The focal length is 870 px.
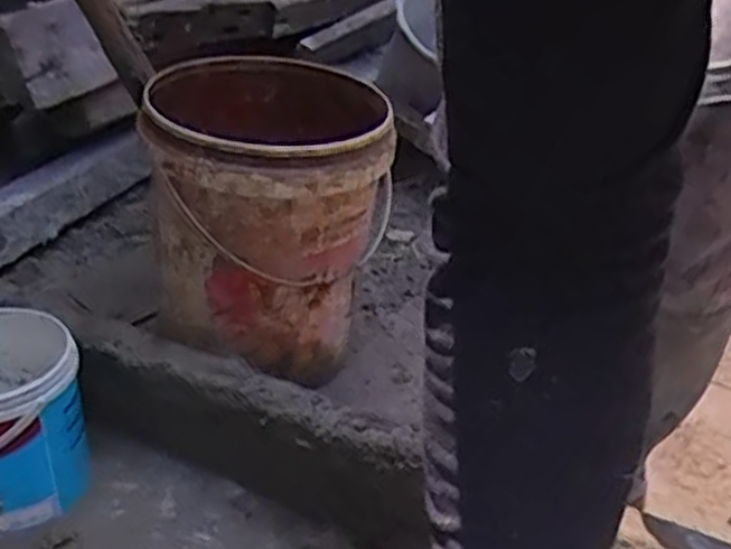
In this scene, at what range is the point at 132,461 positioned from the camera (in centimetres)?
101.6

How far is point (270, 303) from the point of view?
1060mm

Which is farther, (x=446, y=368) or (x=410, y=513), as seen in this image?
(x=410, y=513)

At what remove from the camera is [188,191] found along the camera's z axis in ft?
3.310

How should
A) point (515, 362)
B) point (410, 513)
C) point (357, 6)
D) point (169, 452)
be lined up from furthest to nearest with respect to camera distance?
point (357, 6) > point (169, 452) > point (410, 513) > point (515, 362)

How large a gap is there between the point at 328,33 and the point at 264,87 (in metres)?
0.622

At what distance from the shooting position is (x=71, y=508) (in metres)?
0.950

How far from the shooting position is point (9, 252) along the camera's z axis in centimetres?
136.2

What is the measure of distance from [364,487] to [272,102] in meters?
0.579

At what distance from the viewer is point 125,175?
5.274 feet

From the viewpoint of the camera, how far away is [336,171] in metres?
0.985

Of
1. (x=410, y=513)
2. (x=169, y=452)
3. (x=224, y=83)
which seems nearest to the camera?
(x=410, y=513)

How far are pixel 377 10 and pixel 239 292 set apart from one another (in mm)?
1094

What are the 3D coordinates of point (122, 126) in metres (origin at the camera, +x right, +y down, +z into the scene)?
(-0.461, -0.281, 1.636)

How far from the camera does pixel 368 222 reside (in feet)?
3.647

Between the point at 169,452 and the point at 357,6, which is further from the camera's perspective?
the point at 357,6

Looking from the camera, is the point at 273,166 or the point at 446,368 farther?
the point at 273,166

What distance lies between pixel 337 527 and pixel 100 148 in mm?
919

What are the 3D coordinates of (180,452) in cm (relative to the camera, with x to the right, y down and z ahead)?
(-22.4, 21.5, 103.8)

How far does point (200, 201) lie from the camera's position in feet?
3.326

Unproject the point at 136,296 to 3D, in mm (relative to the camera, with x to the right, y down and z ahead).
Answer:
(-347, 33, 1299)

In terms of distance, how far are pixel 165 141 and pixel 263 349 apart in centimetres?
28.3

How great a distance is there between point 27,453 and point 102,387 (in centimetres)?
15.8
